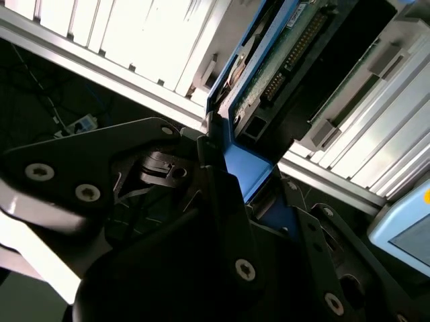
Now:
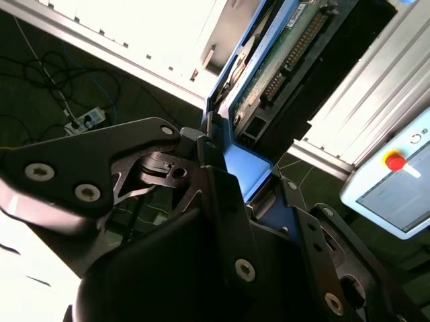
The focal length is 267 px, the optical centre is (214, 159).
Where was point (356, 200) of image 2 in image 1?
[388, 241]
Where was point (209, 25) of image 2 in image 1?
[210, 28]
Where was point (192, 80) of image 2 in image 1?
[188, 96]
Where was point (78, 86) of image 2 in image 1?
[68, 92]
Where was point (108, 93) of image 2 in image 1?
[100, 99]
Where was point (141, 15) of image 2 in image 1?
[120, 14]
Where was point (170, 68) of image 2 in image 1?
[161, 82]
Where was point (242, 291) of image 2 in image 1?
on the gripper
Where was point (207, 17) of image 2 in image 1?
[207, 18]
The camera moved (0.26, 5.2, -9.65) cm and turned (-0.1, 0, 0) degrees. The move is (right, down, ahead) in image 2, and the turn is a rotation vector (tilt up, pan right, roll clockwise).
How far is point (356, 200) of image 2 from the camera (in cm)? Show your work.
In image 1: (388, 241)
Lens distortion: small
Corrected for the turn = (388, 241) rotated by (0.1, 0, 0) degrees = (388, 240)
Disparity in y = 240 - 200 = 40 px
Pixels from centre = 240 - 159 = 81 px
Depth = (focal length * move down - pixels from centre * move ahead) / disparity = (267 * 5.2 - 81 * (-9.65)) / 40 = (1388.4 - (-781.65)) / 40 = 2170.05 / 40 = 54.3 cm
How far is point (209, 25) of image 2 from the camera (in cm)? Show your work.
In image 1: (210, 28)
Lens distortion: small
Corrected for the turn = (210, 28) rotated by (0.1, 0, 0) degrees = (210, 27)
Disparity in y = 27 - 25 = 2 px, too small to triangulate
Depth ~ 41.1 cm
